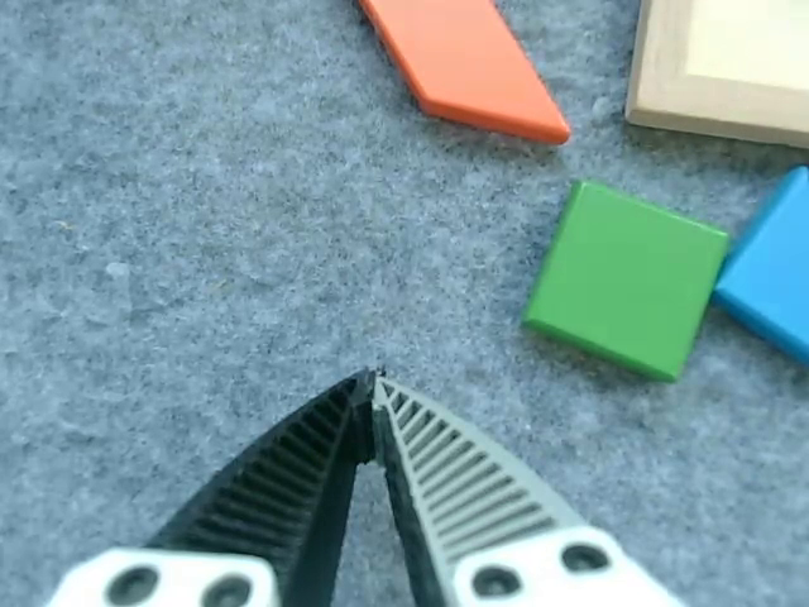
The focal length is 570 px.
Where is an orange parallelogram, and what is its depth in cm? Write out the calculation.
Position in the image: (468, 70)
Edges: (417, 98), (515, 39)
Apparent span = √((515 − 417)² + (98 − 39)²) = 114 px
Real span ≈ 2.6 cm
Depth = focal length × real span / apparent span = 570 × 2.6 / 114 = 13.0 cm
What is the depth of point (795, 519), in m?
0.13
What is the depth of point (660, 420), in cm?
13.0
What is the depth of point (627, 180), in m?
0.14
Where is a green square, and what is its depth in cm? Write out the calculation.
Position in the image: (625, 283)
Edges: (551, 251), (702, 310)
Apparent span = √((702 − 551)² + (310 − 251)²) = 162 px
Real span ≈ 3.4 cm
Depth = focal length × real span / apparent span = 570 × 3.4 / 162 = 12.0 cm
